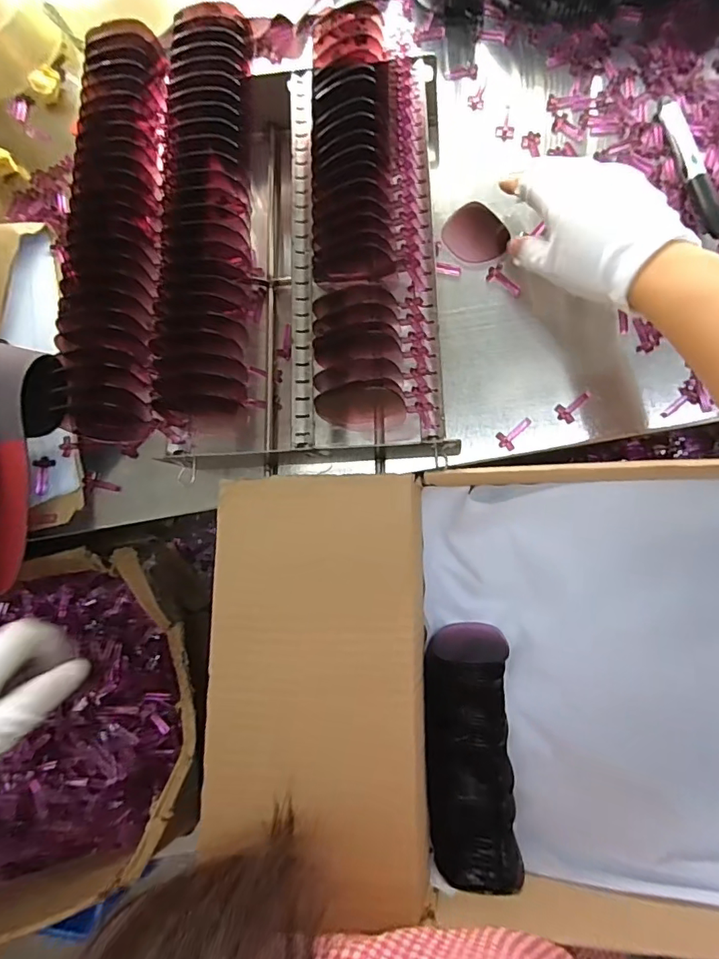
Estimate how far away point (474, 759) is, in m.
0.332
